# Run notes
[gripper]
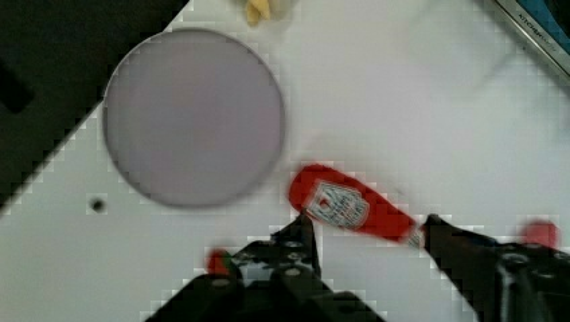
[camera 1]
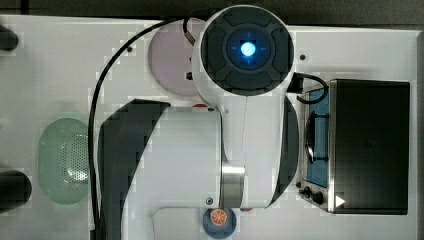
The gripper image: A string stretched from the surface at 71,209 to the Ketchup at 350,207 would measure 37.0 centimetres.
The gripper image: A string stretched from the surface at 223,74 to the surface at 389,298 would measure 38.3 centimetres.
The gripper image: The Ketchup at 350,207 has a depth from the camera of 54.7 centimetres.
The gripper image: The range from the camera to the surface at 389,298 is 58.0 centimetres.
